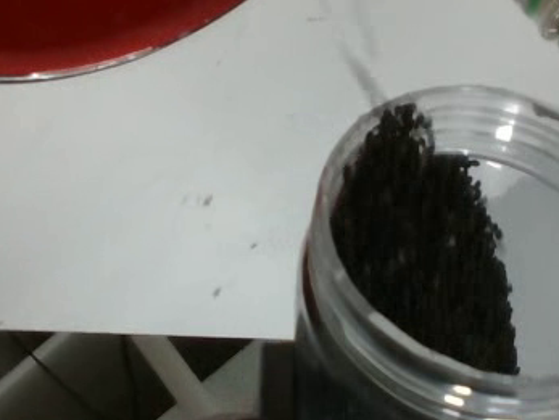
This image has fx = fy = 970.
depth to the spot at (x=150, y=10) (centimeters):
24.6
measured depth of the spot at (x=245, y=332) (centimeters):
72.3
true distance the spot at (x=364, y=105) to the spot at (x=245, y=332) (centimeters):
26.2
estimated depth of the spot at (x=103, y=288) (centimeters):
49.9
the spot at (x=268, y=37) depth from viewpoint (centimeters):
40.4
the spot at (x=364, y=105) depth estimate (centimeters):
51.8
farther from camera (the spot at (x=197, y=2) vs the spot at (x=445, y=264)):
spot at (x=197, y=2)
